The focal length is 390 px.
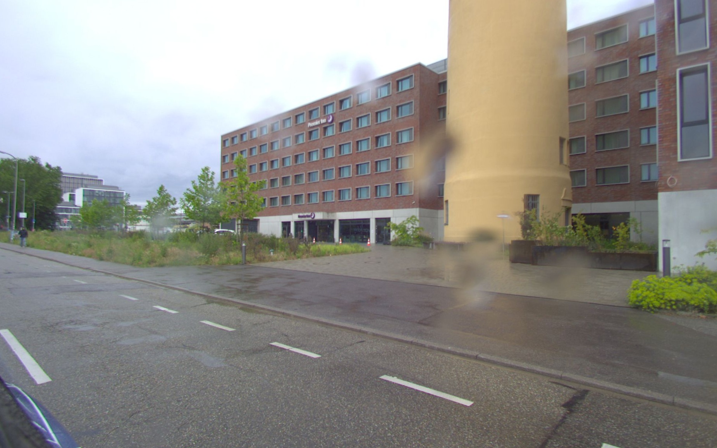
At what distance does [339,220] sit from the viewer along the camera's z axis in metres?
52.3

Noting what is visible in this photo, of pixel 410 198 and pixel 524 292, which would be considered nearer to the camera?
pixel 524 292

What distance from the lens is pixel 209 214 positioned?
2781cm

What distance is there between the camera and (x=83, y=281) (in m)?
10.2

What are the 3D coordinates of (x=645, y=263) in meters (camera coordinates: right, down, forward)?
(9.80, 1.32, 13.47)

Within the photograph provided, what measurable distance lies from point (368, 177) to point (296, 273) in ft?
119

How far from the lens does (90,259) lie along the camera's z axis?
1751cm

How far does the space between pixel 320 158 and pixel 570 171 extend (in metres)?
34.4

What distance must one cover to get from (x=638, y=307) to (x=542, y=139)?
20.2 m

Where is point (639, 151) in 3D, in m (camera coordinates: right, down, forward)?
(23.76, -5.97, 33.39)

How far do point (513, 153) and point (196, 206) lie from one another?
22.7 meters

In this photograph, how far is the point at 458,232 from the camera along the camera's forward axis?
92.2 ft

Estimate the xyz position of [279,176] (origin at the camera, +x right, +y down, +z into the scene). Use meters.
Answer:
(-12.67, -7.35, 61.55)

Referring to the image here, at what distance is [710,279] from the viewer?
7.89 metres

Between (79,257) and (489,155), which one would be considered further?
(489,155)

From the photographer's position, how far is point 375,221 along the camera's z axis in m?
47.9

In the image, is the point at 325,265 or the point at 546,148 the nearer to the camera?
the point at 325,265

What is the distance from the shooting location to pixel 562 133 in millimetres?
26868

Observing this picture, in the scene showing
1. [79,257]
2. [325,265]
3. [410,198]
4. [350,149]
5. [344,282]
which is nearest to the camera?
[344,282]

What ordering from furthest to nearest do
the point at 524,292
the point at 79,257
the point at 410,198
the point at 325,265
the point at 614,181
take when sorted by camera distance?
the point at 410,198
the point at 614,181
the point at 79,257
the point at 325,265
the point at 524,292

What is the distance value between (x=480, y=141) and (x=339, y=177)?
27593 mm

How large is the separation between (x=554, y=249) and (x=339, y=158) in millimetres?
39268

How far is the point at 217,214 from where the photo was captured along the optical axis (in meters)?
29.5
